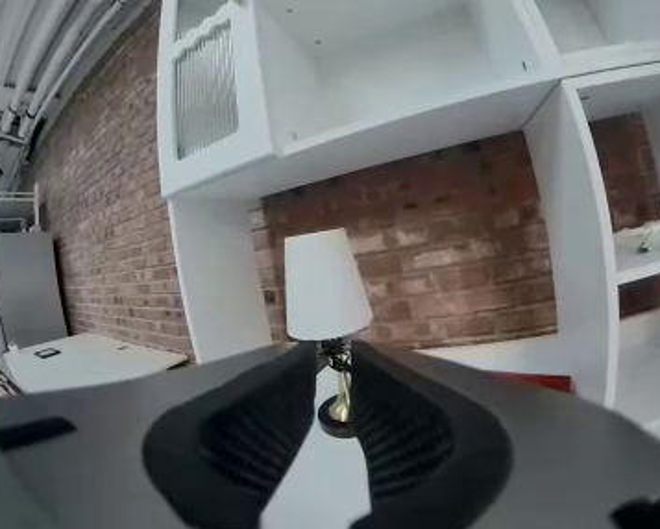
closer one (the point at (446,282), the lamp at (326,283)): the lamp at (326,283)
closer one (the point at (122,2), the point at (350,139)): the point at (350,139)
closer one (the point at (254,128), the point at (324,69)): the point at (254,128)
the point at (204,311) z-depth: 23.3 inches
